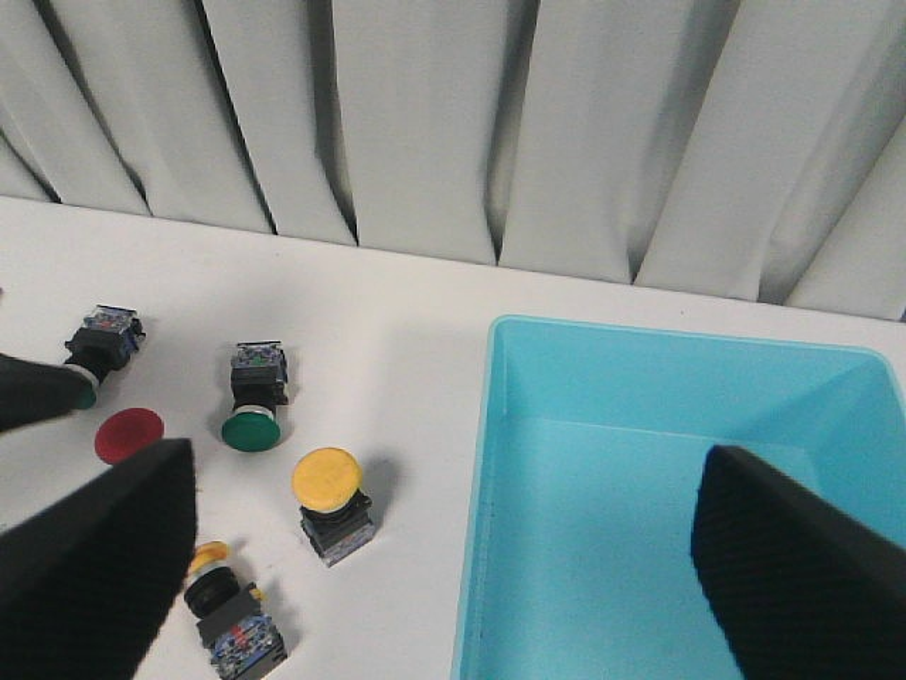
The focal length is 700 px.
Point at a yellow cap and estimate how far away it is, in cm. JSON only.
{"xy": [329, 473], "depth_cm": 39.1}
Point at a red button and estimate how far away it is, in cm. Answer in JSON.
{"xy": [133, 428], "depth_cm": 41.5}
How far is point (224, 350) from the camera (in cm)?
55.3
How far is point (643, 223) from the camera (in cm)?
56.1
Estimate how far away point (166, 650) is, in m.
0.404
